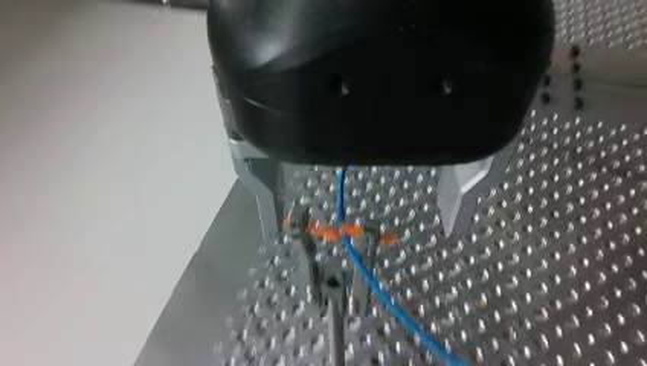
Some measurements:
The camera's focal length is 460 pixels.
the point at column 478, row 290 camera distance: 33.1 cm
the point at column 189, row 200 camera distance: 41.0 cm
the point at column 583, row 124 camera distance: 43.8 cm
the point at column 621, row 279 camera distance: 33.3 cm
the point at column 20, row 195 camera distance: 42.7 cm
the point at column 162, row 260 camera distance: 37.1 cm
